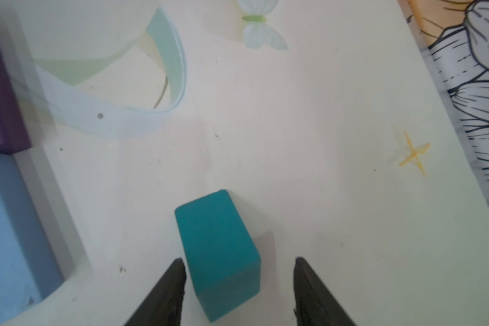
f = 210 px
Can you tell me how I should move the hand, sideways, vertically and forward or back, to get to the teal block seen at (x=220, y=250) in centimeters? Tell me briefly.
1 cm left, 1 cm up and 0 cm forward in the hand's frame.

